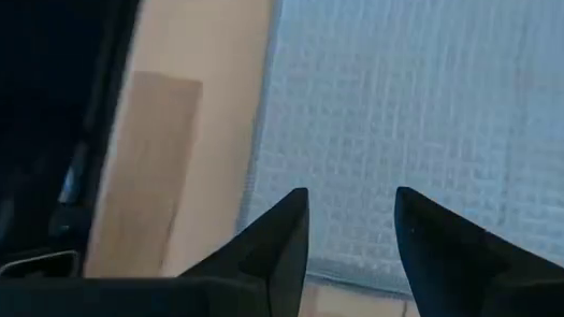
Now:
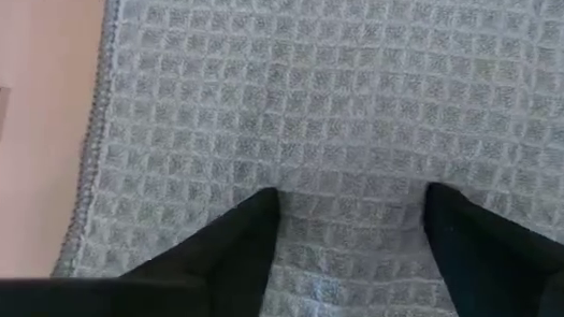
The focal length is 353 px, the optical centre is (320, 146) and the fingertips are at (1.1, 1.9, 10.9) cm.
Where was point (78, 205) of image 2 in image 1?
[250, 172]
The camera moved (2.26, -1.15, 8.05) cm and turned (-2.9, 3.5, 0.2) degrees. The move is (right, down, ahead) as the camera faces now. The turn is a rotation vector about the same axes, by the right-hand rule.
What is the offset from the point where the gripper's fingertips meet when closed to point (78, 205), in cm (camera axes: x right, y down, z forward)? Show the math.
Match in image 1: (250, 172)
Lens distortion: small
With the camera's turn undone = (250, 172) rotated by (2.9, -3.5, -0.2) degrees = (228, 155)
Disparity in x = 228 - 78 = 150 px
Pixels from centre = 228 - 320 = -92 px
Depth = (focal length · move right - pixels from centre · move ahead) / disparity = (353 · 2.26 - (-92) · 8.05) / 150 = (797.78 - (-740.6)) / 150 = 1538.38 / 150 = 10.3 cm
Right of the camera = (x - centre x) · depth / focal length = (78 - 320) · 10.3 / 353 = -7.1 cm
Down from the camera = (y - centre y) · depth / focal length = (205 - 146) · 10.3 / 353 = 1.7 cm
Offset = (right, down, depth) - fingertips = (-7.1, 1.7, 10.3) - (1.1, 1.9, 10.9) = (-8.2, -0.2, -0.6) cm
Between the fingers? no
